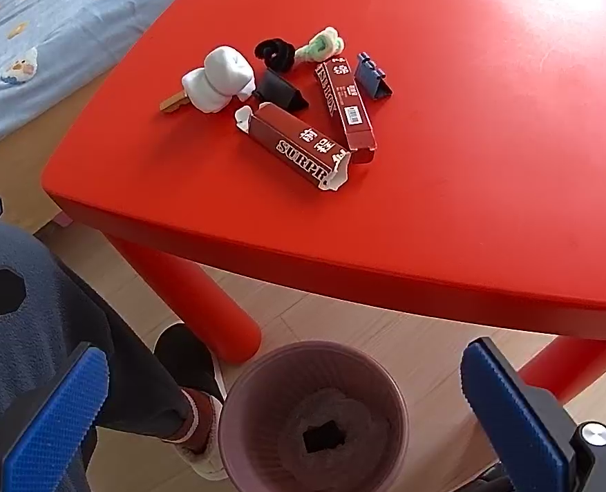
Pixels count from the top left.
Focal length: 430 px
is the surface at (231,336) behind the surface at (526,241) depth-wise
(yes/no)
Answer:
yes
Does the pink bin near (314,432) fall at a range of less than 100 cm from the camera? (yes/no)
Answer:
yes
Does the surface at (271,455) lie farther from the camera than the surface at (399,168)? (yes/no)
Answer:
yes
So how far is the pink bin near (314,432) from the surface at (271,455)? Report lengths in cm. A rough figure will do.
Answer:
Approximately 8 cm.
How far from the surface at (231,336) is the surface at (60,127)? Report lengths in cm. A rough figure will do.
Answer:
Around 49 cm.
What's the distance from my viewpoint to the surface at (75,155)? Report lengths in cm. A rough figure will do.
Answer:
Roughly 33 cm.
